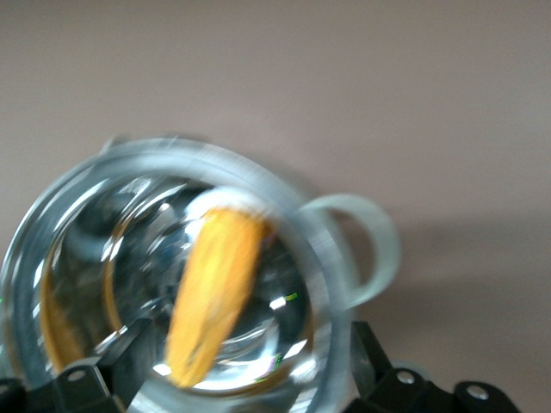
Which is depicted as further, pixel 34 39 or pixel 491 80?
pixel 34 39

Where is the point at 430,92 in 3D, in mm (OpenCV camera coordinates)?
(141, -106, 304)

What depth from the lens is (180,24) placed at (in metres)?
0.333

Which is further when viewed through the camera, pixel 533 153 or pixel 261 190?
pixel 533 153

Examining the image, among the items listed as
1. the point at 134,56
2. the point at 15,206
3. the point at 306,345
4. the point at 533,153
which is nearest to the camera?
the point at 306,345

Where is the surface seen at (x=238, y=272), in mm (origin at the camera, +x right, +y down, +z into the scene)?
(-27, 44, 230)

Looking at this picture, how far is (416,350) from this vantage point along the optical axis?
319mm

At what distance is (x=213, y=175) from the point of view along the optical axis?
0.692 feet

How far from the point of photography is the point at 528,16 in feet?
0.950

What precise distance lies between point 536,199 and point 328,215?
187mm

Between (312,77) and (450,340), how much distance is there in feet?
0.932

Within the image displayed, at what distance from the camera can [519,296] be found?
0.304 m

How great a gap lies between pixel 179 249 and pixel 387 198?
194mm

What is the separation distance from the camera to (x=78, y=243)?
0.249 m

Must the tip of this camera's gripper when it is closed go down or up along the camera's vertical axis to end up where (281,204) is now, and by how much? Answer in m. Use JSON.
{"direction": "up", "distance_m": 0.062}

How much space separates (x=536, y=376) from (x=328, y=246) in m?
0.268

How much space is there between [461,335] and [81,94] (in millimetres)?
455

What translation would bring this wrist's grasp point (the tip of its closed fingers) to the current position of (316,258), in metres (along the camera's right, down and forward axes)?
(0.034, -0.029, 0.039)

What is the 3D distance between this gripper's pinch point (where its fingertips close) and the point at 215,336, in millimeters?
77

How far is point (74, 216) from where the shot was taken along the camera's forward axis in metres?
0.235

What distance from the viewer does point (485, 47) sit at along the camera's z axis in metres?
0.296

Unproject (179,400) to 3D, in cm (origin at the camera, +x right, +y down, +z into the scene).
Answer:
(-7.7, 15.1, 25.9)

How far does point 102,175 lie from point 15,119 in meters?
0.236

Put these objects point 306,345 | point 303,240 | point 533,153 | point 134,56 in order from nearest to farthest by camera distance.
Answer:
point 303,240
point 306,345
point 533,153
point 134,56

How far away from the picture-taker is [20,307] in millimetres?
237

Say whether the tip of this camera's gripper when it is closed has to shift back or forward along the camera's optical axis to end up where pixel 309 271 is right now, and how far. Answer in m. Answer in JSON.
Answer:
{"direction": "forward", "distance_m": 0.042}
